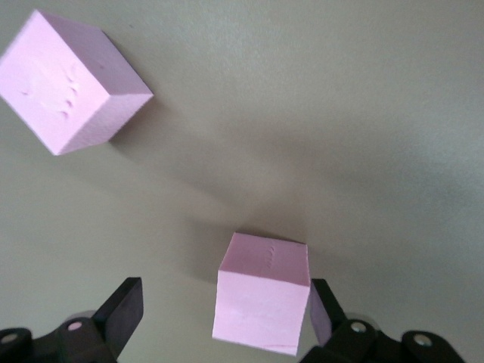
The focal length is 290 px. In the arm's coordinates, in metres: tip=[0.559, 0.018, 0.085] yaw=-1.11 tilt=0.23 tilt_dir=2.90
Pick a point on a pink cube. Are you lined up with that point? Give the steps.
Pink cube: pixel (261, 295)
Going straight down, the gripper lands at: (248, 228)
Gap right in the image ~ 0.016 m
Gap up in the image ~ -0.024 m
Image right, in the arm's axes = (cos(yaw), sin(yaw)) = (cos(-1.11), sin(-1.11)) = (0.445, -0.896)
Image up, in the arm's axes = (-sin(yaw), cos(yaw)) = (0.896, 0.445)
Move = gap right * image right + gap up * image up = 0.016 * (0.445, -0.896) + (-0.024) * (0.896, 0.445) = (-0.014, -0.025) m
Target = tip + move = (0.559, 0.018) + (-0.014, -0.025) = (0.545, -0.007) m
Distance to move = sqrt((-0.014)**2 + (-0.025)**2) = 0.029 m
Lined up (within 0.02 m)? 0.029 >= 0.02, so no
